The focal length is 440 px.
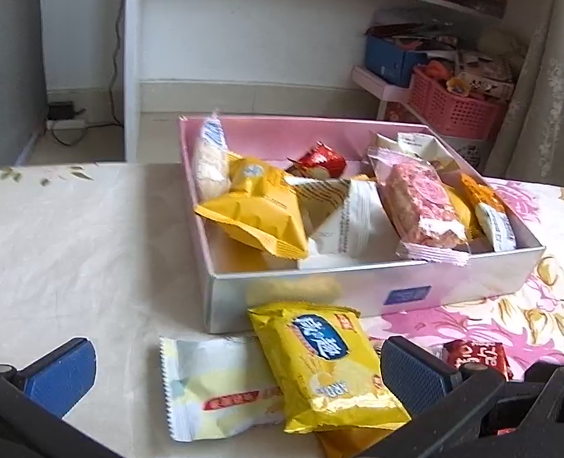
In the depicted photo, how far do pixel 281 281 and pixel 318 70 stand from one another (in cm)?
112.2

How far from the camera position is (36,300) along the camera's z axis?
23.6cm

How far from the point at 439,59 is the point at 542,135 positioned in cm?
32.6

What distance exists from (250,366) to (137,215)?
0.155 metres

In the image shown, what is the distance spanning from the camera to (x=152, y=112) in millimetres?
1175

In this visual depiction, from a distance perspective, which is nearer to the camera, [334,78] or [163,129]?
[163,129]

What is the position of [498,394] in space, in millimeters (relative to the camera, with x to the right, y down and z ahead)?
(47, 35, 82)

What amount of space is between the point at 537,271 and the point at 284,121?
0.266m

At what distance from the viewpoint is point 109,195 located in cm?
32.8

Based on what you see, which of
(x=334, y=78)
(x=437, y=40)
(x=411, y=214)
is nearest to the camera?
(x=411, y=214)

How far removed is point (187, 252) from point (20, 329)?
0.402 ft

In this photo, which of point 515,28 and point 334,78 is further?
point 334,78

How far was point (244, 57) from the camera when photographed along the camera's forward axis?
1.157m

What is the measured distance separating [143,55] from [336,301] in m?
1.050

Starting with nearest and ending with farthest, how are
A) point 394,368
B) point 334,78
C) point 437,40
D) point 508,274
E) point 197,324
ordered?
point 394,368
point 197,324
point 508,274
point 437,40
point 334,78

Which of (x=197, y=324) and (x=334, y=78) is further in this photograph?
(x=334, y=78)

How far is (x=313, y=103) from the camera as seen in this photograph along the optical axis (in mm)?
1284

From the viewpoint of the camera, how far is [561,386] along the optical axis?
0.076m

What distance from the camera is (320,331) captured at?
0.216 metres

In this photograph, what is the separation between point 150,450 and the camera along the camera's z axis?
0.602 ft

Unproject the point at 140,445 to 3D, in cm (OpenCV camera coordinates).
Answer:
(-6.5, 10.3, 18.4)

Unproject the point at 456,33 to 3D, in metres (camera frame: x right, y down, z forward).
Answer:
(0.490, -0.533, 1.064)

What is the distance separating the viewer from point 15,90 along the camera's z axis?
73.3 centimetres
